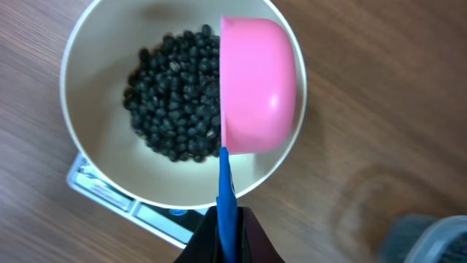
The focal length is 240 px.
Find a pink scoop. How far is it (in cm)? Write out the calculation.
Pixel: (257, 70)
Endpoints: (220, 85), (295, 85)
Apparent size = 295 - 220 = 75 px
Actual size ≈ 3.8 cm
Distance = focal length · actual size / apparent size = 240 · 3.8 / 75 = 12.2 cm
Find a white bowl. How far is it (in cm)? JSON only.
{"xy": [120, 25], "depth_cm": 18.2}
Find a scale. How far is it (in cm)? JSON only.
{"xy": [172, 223], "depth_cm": 25.0}
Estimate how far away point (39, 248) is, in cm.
26.4
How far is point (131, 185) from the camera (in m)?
0.17
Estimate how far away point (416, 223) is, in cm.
23.8
